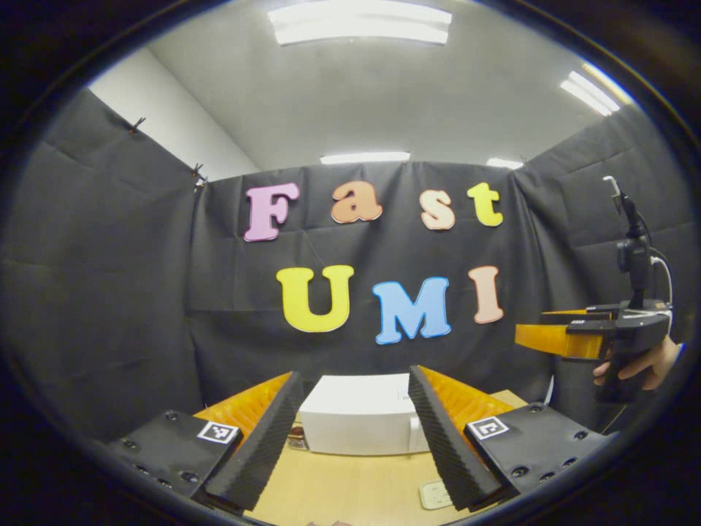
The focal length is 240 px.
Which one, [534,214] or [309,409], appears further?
[534,214]

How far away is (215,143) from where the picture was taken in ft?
6.843

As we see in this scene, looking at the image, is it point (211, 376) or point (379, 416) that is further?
point (211, 376)

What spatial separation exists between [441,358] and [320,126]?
9.948 ft

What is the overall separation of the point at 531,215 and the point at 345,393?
1478 millimetres

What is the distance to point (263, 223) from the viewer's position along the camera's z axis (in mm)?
1134

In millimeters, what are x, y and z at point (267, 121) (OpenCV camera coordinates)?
(-1020, -1999, 2263)

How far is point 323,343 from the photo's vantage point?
100.9cm

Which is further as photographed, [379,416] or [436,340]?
[436,340]

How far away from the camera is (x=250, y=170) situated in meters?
2.932

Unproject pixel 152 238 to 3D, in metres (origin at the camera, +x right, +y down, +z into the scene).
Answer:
(-0.963, -0.144, 0.830)

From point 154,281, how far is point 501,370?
1824 millimetres

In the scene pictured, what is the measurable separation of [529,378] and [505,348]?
0.982 feet

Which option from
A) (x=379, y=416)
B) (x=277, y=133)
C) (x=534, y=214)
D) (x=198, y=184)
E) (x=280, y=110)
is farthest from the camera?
(x=277, y=133)

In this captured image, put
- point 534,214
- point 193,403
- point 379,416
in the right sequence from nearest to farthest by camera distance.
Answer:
point 379,416 → point 193,403 → point 534,214

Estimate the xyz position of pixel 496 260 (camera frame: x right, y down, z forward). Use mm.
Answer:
(803, -21, 1101)

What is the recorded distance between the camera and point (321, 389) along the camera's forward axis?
0.719m

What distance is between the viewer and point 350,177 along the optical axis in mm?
1234

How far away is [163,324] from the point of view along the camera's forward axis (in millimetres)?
803

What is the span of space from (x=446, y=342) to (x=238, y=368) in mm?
1033

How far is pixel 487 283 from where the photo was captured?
1.070 metres

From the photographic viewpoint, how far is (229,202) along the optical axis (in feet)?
3.852

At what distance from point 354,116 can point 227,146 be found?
1.661 m
